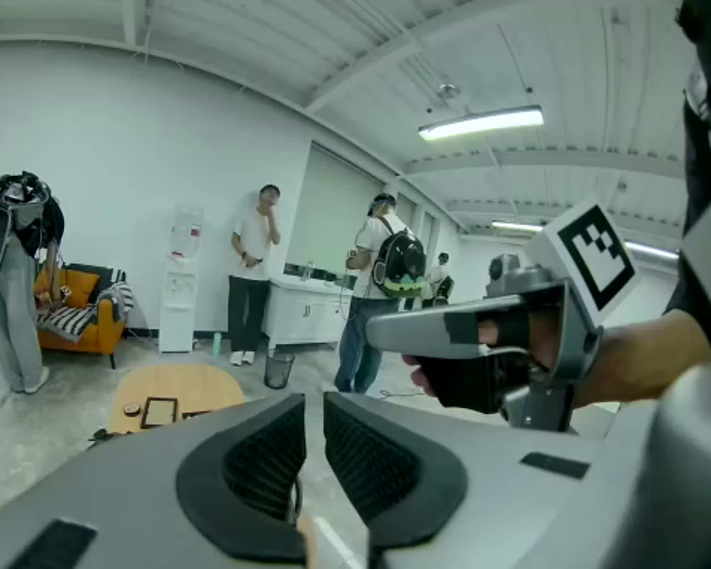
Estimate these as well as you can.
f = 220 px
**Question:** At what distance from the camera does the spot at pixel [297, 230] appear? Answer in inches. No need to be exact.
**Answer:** 99

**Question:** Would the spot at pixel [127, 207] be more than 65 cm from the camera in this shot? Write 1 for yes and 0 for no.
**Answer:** 1

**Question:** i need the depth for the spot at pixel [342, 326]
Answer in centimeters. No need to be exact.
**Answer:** 254

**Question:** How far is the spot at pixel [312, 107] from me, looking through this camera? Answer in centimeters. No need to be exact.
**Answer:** 197

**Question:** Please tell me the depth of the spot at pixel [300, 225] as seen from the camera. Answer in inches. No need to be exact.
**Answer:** 99

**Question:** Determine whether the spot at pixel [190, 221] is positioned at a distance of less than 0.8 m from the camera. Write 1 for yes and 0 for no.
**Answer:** 0

